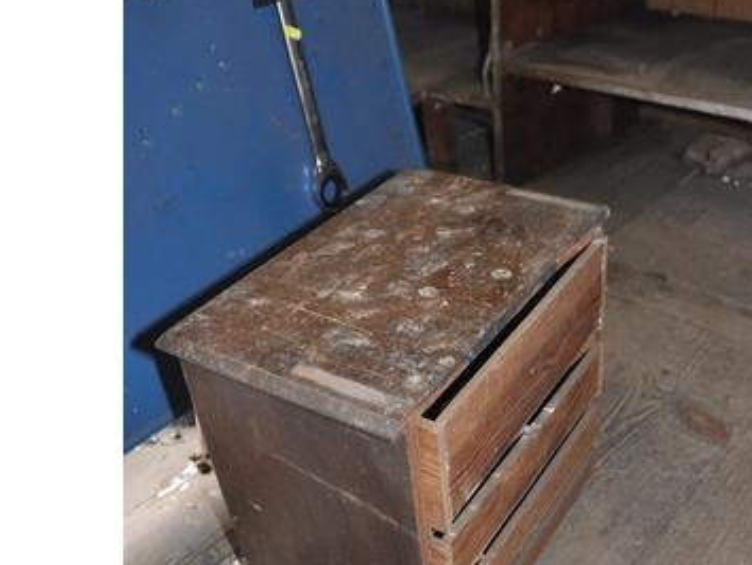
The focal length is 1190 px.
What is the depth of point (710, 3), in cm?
244.7
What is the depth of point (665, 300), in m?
1.954
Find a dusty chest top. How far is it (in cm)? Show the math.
Position in the image: (387, 298)
Opposite edges: (179, 357), (604, 209)
Span in the image = sqrt((604 - 179)**2 + (357 - 209)**2) = 450 px
Real span ~ 46.9 cm
Distance from the camera = focal length * real span / span in the image = 1190 * 46.9 / 450 = 124.0 cm
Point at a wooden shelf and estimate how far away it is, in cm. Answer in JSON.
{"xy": [693, 66], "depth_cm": 212.0}
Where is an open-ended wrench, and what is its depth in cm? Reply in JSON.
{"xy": [300, 71], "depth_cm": 168.3}
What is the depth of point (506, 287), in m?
1.237
